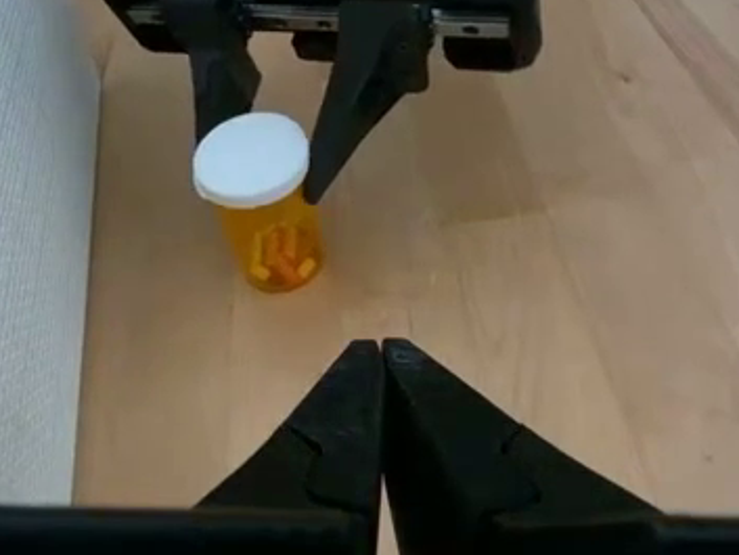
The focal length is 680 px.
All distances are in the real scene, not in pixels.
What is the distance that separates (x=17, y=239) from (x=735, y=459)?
251 mm

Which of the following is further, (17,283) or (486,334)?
(486,334)

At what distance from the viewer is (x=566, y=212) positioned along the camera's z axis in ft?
1.021

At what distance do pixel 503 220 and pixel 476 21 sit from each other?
9.0 centimetres

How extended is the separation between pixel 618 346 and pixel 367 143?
0.527 ft

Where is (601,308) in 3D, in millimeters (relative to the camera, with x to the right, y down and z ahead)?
(90, 12, 277)

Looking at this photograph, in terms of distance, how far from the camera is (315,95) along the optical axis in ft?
1.266

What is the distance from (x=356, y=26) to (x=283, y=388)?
142 mm

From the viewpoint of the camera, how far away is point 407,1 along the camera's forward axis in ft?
0.863

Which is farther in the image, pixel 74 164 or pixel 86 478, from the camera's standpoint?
pixel 74 164

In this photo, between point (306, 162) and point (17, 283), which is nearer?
point (17, 283)

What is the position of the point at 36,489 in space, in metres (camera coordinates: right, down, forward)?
(-0.106, 0.067, 0.206)

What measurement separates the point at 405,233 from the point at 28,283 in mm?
161

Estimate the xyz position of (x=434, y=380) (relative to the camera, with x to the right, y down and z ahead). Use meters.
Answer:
(0.008, 0.013, 0.090)

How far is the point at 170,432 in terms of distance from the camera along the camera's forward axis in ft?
0.840

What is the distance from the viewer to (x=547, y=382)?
10.19 inches

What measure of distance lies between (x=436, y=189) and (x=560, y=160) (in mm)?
60

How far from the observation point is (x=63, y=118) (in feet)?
1.006

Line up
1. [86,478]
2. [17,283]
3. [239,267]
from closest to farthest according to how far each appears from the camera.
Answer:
[17,283] < [86,478] < [239,267]

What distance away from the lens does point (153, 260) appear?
315mm

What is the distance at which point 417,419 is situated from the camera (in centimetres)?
7.9

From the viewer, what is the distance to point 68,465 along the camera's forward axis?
238mm

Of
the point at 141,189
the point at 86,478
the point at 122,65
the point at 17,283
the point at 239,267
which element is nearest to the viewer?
the point at 17,283
